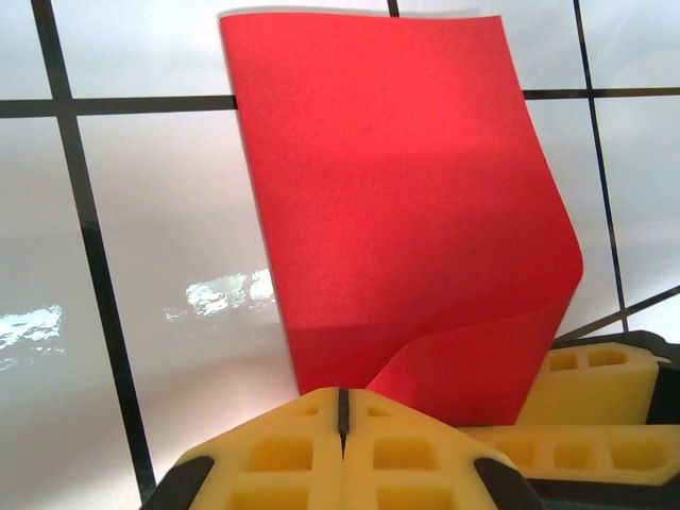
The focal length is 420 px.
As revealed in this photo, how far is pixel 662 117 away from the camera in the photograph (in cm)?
20.9

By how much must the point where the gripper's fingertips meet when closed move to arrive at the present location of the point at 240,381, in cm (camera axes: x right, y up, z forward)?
(-2.8, 0.1, 1.9)

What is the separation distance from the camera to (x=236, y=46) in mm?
115

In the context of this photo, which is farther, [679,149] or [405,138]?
[679,149]

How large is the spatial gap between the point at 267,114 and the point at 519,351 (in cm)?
9.9

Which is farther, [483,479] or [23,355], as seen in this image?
[23,355]

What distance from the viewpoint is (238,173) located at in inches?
4.51

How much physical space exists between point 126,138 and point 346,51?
0.070 meters

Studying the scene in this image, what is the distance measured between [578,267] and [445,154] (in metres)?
0.081

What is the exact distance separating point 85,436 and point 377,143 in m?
0.111

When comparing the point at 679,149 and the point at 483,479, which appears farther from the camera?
the point at 679,149

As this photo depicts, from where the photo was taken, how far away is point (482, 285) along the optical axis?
0.149 metres

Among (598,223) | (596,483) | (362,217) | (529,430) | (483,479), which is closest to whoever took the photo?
(483,479)

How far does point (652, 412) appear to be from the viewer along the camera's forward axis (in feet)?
0.376

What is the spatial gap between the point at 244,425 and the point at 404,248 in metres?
0.079

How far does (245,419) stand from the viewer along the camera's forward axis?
0.113 metres

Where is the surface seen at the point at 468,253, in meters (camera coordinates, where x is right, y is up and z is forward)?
(0.045, 0.001, 0.146)

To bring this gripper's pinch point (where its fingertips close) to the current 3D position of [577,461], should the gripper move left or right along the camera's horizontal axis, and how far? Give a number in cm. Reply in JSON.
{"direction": "right", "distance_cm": 5.3}

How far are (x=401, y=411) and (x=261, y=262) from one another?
57 millimetres

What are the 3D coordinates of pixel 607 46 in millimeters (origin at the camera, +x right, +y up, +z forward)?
(124, 97, 191)

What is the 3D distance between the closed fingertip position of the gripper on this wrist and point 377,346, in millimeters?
38

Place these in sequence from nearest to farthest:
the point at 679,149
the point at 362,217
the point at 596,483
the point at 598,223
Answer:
the point at 596,483, the point at 362,217, the point at 598,223, the point at 679,149

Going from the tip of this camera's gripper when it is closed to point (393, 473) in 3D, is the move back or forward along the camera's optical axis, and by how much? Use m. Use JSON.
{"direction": "back", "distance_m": 0.034}

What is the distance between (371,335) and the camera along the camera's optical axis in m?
0.129

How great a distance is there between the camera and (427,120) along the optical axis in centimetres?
14.0

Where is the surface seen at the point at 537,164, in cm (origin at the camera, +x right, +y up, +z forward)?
(7.9, 3.7, 16.6)

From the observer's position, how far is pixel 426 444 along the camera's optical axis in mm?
70
